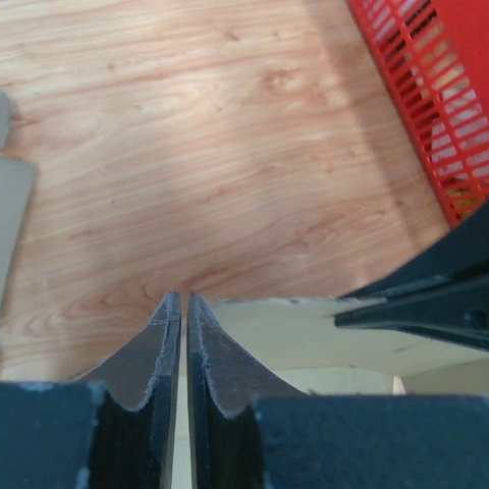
By how much, and which way, is the red basket @ 463,53 off to the side of the gripper? Give it in centimetres.
Answer: right by 27.5
How far ahead, along the approach direction, is the red basket @ 463,53 from the gripper fingers? Give it in centimetres.
Answer: 34.5
